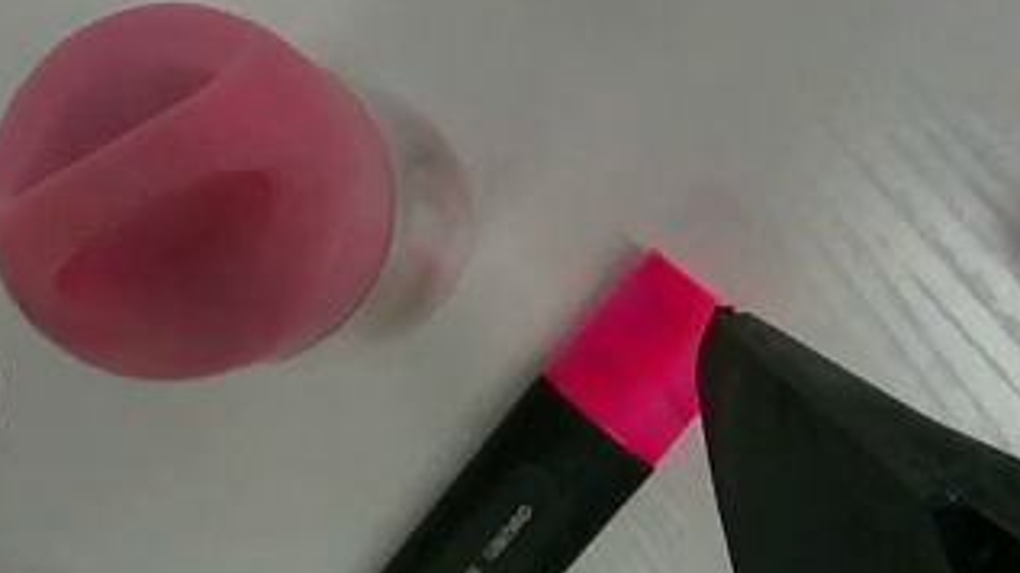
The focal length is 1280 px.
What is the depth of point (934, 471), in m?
0.094
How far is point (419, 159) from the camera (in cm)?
25.2
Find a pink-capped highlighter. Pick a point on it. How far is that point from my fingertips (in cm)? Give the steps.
Where the fingertips would meet: at (341, 345), depth ≈ 14.9 cm
Pink-capped highlighter: at (596, 420), depth ≈ 22.9 cm
Forward = object depth - fingertip depth = 22.9 - 14.9 = 8.0 cm
Right of the fingertips ≈ 4.3 cm
Down from the fingertips ≈ 2.4 cm
Total distance = √(forward² + right² + down²) = √(8.0² + 4.3² + 2.4²) = 9.4 cm
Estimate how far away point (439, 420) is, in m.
0.248
